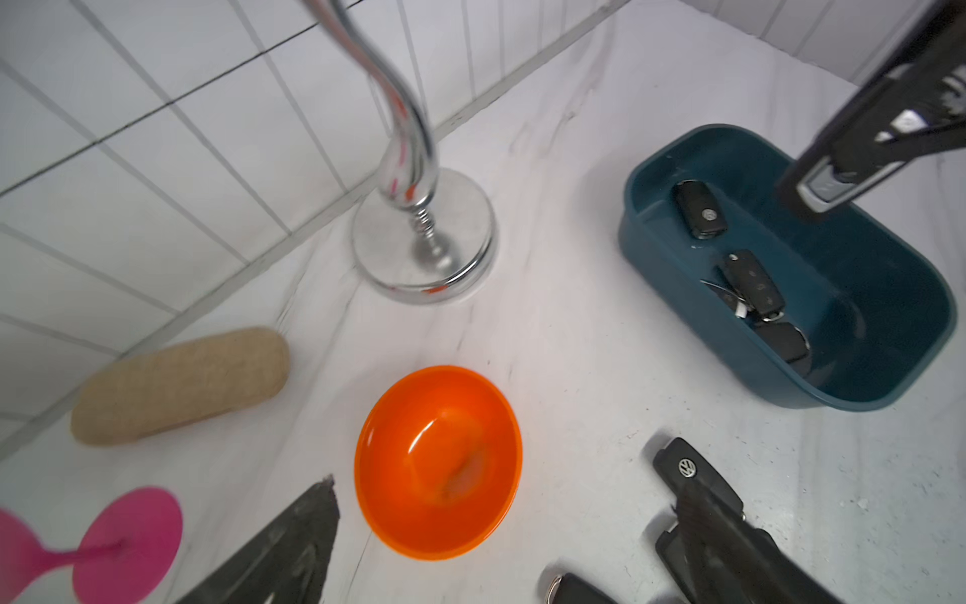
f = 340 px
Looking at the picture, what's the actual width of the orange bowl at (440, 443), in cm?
I'd say 11 cm.
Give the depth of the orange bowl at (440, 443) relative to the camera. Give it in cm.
Estimated at 27 cm.
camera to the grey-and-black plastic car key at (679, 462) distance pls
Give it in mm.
Looks like 254 mm.
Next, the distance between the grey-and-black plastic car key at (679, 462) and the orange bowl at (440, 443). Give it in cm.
Roughly 18 cm in a straight line.
